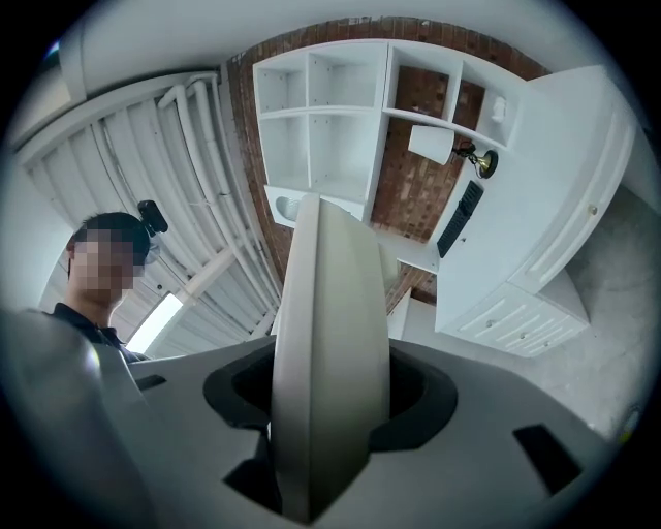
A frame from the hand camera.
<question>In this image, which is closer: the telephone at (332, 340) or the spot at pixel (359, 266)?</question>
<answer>The telephone at (332, 340) is closest.</answer>
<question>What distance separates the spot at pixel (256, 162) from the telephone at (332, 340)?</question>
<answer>Close to 65.1 in.</answer>
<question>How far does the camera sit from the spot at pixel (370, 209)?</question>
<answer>I'd estimate 37.2 in.</answer>
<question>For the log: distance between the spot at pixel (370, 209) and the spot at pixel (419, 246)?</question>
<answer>16.8 in or so.</answer>
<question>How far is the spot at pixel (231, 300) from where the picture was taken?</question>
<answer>Depth: 89.2 in.</answer>
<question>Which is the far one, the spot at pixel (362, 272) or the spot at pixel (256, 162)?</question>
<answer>That's the spot at pixel (256, 162).</answer>
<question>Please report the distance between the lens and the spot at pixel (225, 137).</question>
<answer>About 38.4 in from the camera.</answer>
